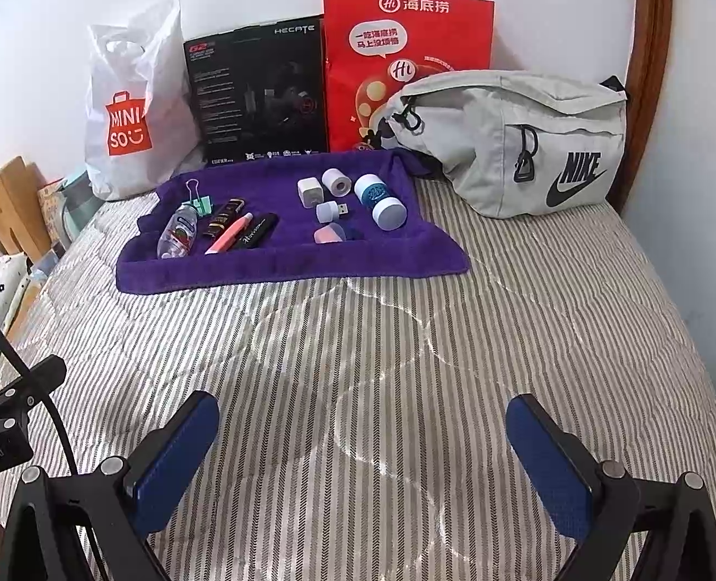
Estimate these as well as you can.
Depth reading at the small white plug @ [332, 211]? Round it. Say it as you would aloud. thirty-seven centimetres
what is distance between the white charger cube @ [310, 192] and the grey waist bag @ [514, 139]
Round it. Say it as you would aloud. twenty-five centimetres
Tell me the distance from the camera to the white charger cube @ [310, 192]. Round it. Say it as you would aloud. thirty-nine centimetres
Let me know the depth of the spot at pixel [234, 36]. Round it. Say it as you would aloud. thirty-five centimetres
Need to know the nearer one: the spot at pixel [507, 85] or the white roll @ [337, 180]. the spot at pixel [507, 85]
